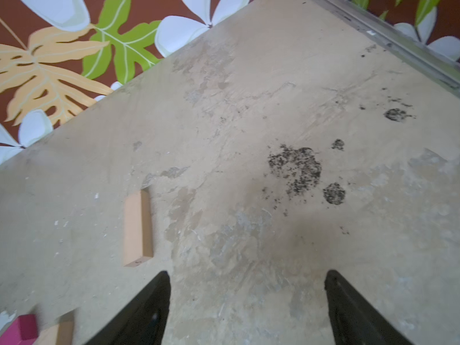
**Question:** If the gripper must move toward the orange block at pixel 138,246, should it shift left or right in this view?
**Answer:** left

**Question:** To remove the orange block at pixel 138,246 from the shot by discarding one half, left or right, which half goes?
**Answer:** left

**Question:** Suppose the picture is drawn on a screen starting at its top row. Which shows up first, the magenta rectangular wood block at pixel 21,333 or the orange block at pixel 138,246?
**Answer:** the orange block

